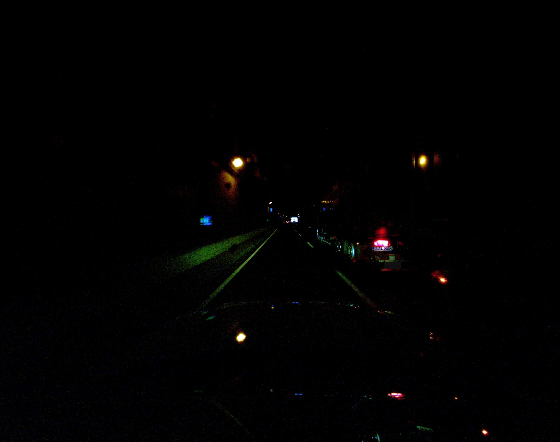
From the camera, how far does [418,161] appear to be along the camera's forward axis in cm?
335

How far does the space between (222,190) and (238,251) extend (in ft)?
9.29

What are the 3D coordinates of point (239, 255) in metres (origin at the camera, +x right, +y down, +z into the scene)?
(-1.86, 1.49, 8.80)

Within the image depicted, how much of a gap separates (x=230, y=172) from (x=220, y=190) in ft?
6.27

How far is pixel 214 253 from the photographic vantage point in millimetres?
7971

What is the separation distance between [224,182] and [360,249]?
6187mm

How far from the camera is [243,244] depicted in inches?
486

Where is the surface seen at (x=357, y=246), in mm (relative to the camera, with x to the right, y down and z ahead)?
(2320, 832, 6643)

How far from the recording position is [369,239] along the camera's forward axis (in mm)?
5771

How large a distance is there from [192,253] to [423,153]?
5888mm

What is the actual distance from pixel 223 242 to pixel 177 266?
390 cm

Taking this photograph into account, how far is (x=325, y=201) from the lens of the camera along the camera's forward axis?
36.3 feet

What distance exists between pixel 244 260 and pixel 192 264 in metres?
2.49

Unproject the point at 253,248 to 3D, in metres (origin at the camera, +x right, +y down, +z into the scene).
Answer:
(-1.73, 1.60, 12.02)

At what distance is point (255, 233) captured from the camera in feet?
61.3

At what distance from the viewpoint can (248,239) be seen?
49.5 ft

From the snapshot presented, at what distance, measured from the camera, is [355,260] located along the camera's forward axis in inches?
272

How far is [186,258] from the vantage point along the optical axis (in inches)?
223
